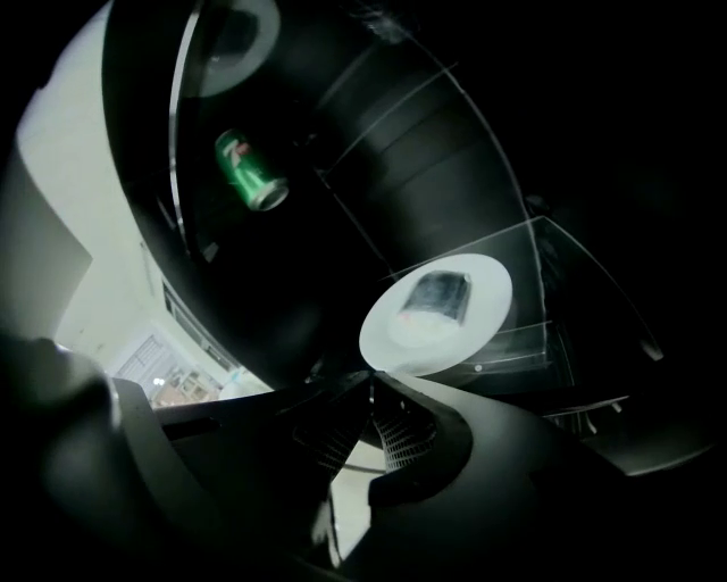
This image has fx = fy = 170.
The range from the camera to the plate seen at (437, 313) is 0.116m.
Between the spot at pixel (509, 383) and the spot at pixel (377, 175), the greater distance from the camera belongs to the spot at pixel (509, 383).
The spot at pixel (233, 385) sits 1.326m from the camera.
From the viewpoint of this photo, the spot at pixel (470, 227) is 0.250m away.
